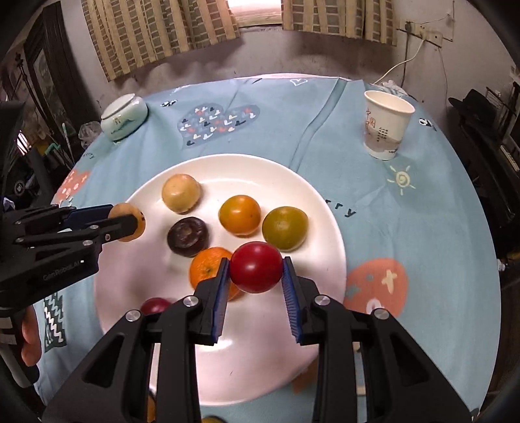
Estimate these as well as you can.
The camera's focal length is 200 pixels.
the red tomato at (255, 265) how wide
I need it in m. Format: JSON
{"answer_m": 0.030}

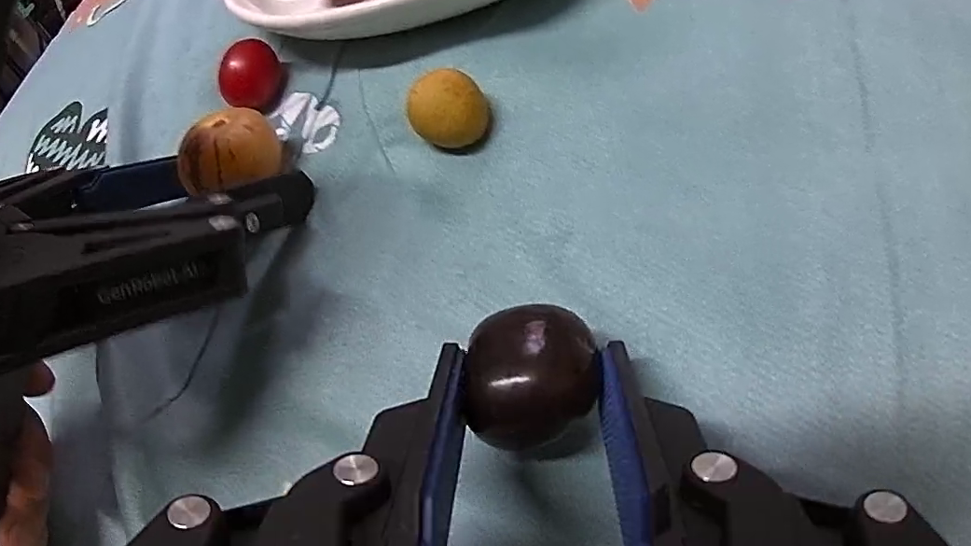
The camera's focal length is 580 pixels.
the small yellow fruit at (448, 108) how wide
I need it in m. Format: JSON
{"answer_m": 0.025}

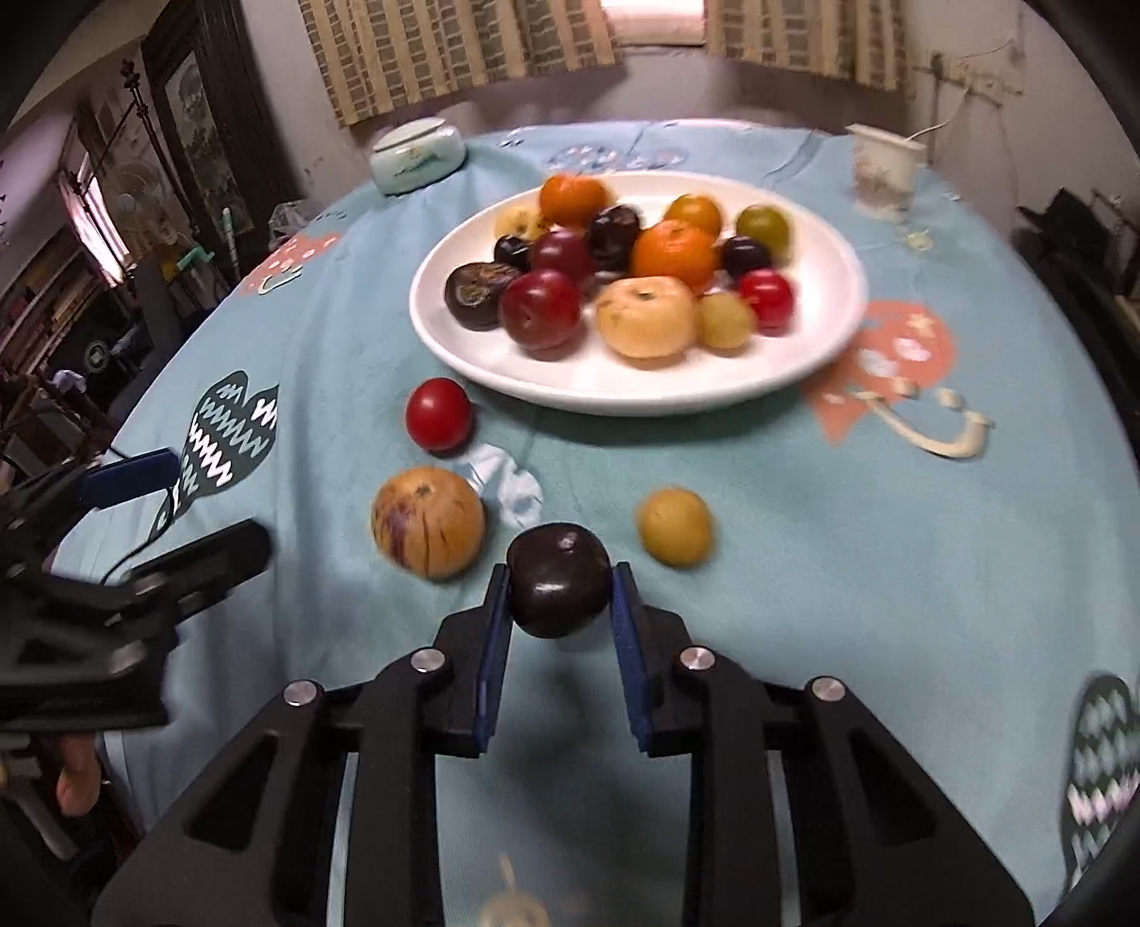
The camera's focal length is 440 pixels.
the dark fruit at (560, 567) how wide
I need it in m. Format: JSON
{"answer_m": 0.027}

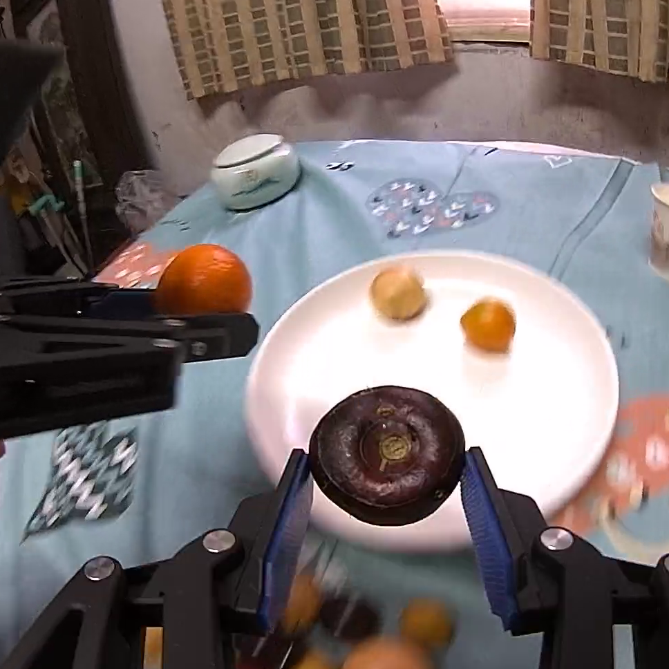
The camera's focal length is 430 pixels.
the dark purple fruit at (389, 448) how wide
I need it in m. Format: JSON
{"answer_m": 0.040}

